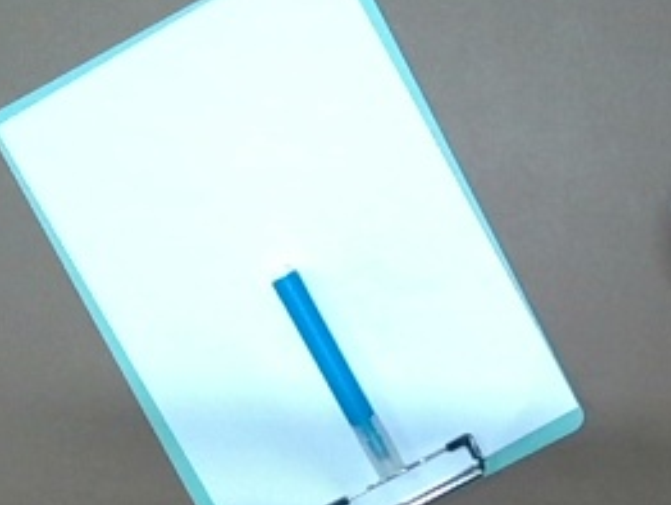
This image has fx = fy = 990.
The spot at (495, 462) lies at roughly 55.6 cm from the camera.
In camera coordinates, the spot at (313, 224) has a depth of 56.2 cm.
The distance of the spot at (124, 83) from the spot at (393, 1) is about 15.6 cm.
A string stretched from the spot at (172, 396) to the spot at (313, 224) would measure 12.7 cm.
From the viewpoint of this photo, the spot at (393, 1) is 56.2 cm away.
